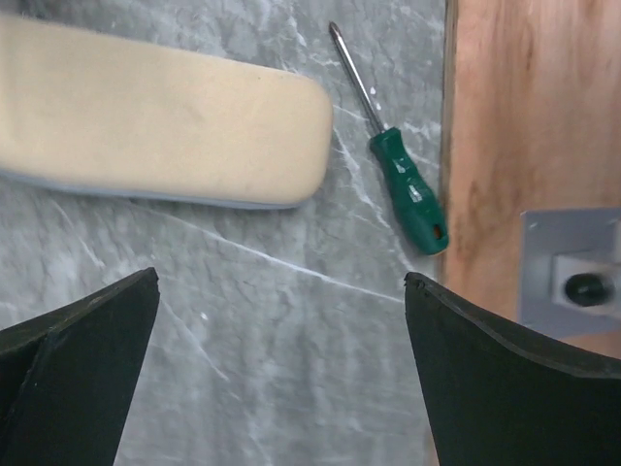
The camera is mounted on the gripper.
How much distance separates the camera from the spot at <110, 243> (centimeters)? 23.7 cm
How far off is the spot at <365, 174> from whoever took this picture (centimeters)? 28.1 cm
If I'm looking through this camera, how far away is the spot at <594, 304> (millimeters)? 280 mm
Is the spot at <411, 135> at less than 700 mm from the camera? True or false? true
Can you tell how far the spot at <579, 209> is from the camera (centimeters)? 32.0 cm
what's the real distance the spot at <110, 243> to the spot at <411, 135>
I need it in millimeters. 204 mm
